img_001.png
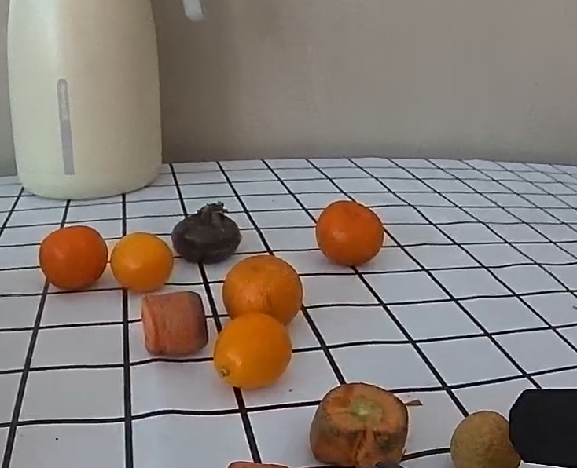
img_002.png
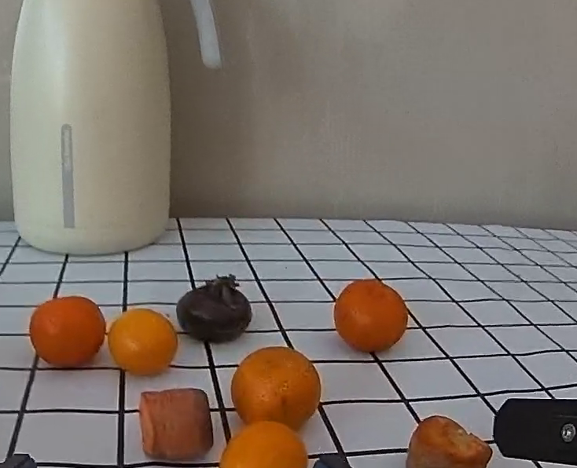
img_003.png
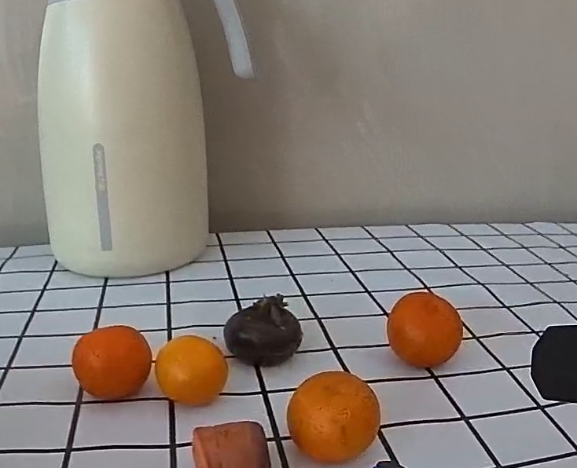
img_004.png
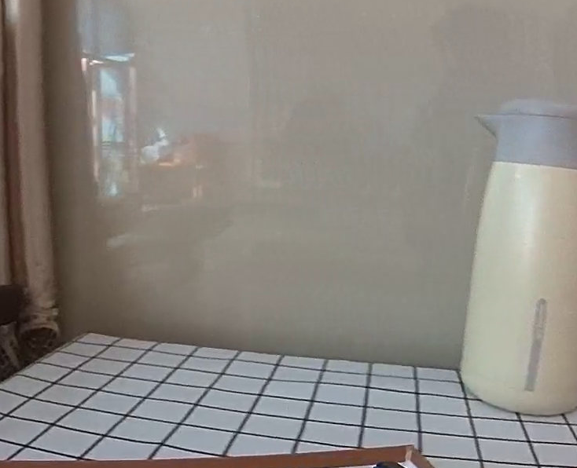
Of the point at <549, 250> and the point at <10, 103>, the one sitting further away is the point at <10, 103>.
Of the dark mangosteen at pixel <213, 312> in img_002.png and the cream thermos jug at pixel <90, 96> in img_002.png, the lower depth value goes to the dark mangosteen.
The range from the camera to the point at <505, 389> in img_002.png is 31.3cm.
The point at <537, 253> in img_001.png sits 42.8cm from the camera.
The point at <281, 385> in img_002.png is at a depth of 24.4cm.
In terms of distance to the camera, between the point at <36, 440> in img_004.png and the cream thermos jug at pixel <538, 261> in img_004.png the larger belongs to the cream thermos jug at pixel <538, 261> in img_004.png.
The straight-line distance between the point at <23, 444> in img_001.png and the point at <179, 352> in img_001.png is 8.2cm.
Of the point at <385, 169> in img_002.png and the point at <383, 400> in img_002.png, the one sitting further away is the point at <385, 169> in img_002.png.
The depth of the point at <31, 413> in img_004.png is 44.3cm.
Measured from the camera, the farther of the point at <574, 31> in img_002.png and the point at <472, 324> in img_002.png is the point at <574, 31> in img_002.png.
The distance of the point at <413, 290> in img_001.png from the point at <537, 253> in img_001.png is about 14.1cm.
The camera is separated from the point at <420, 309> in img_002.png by 40.9cm.
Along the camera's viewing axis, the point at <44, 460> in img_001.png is 19.4cm out.
